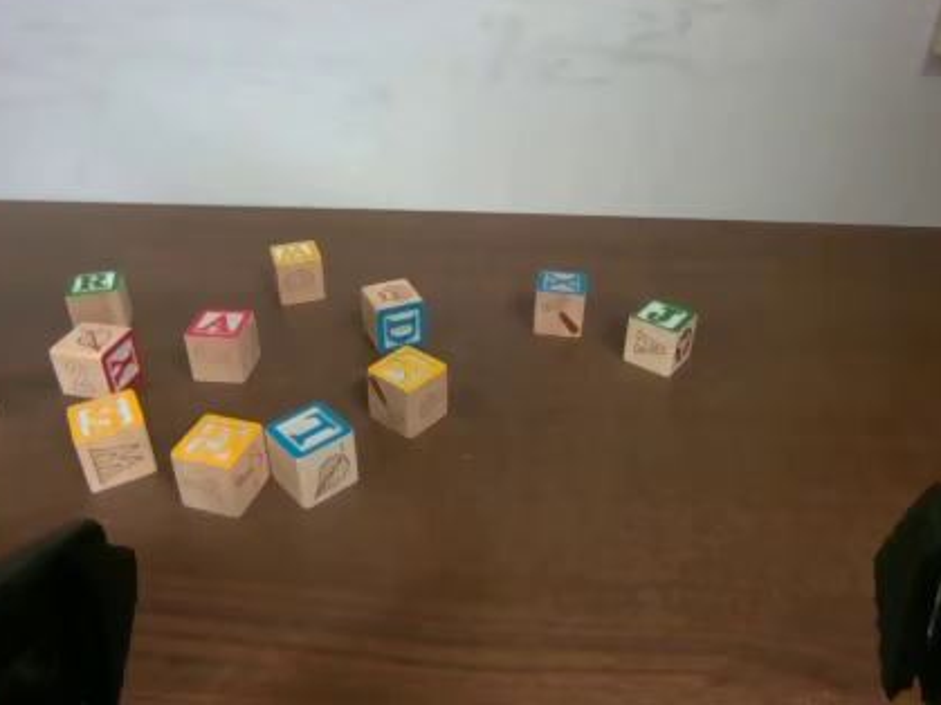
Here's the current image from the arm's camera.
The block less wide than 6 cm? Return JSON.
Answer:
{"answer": true}
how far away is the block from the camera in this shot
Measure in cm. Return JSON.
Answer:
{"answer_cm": 40.3}
